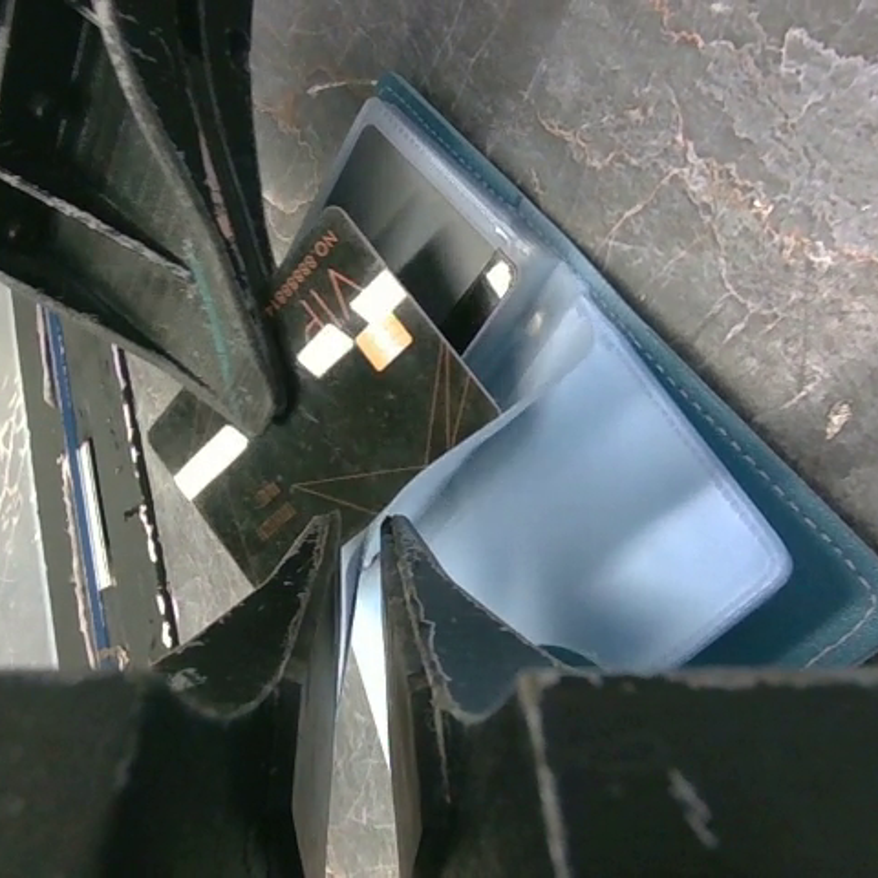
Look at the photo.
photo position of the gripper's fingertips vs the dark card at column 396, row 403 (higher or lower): lower
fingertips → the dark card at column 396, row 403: 3cm
